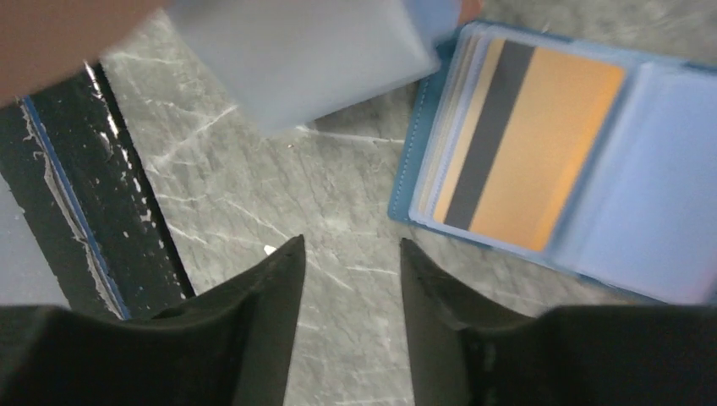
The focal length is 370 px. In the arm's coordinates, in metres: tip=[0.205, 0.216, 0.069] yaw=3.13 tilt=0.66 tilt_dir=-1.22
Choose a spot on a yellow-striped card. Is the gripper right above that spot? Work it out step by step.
Yellow-striped card: at (541, 144)
Going straight down, the gripper lands at: (383, 209)
Error right in the image ≈ 0.075 m
Error up in the image ≈ 0.039 m
Image right, in the arm's axes = (cos(yaw), sin(yaw)) = (cos(3.13), sin(3.13)) = (-1.000, 0.012)
Image up, in the arm's axes = (-sin(yaw), cos(yaw)) = (-0.012, -1.000)
Move = error right · image right + error up · image up = 0.075 · (-1.000, 0.012) + 0.039 · (-0.012, -1.000) = (-0.075, -0.038) m
Goal = tip + move = (0.205, 0.216) + (-0.075, -0.038) = (0.130, 0.178) m
Length of the move = √((-0.075)² + (-0.038)²) = 0.084 m
Lined up (within 0.02 m)? 0.084 ≥ 0.02, so no
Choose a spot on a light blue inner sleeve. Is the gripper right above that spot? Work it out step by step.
Light blue inner sleeve: at (655, 182)
Going straight down, the gripper lands at: (383, 209)
Error right in the image ≈ 0.121 m
Error up in the image ≈ 0.024 m
Image right, in the arm's axes = (cos(yaw), sin(yaw)) = (cos(3.13), sin(3.13)) = (-1.000, 0.012)
Image up, in the arm's axes = (-sin(yaw), cos(yaw)) = (-0.012, -1.000)
Move = error right · image right + error up · image up = 0.121 · (-1.000, 0.012) + 0.024 · (-0.012, -1.000) = (-0.121, -0.023) m
Goal = tip + move = (0.205, 0.216) + (-0.121, -0.023) = (0.084, 0.193) m
Length of the move = √((-0.121)² + (-0.023)²) = 0.123 m
Lined up (within 0.02 m)? 0.123 ≥ 0.02, so no
